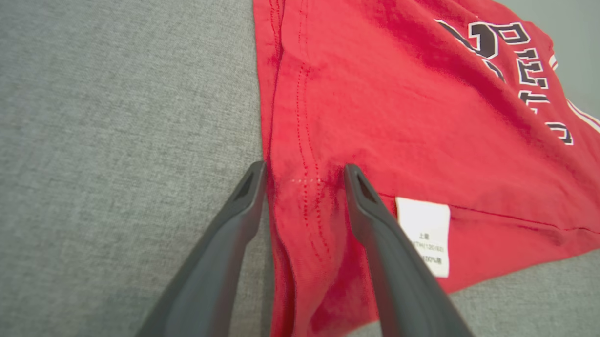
- Estimate depth: the spot at pixel (363, 234).
- Roughly 8.3 centimeters.
- Tell me whether the spot at pixel (269, 3) is closer to the camera than the spot at pixel (55, 70). (Y/N)
- N
- How far off is the spot at pixel (119, 296) from whoever took this picture?
- Approximately 7.2 centimeters.
- does the spot at pixel (263, 190) sit closer to the lens than the spot at pixel (460, 123) does
(Y/N)
- Y
- what depth is the spot at pixel (307, 199) at
- Depth: 10.2 centimeters.
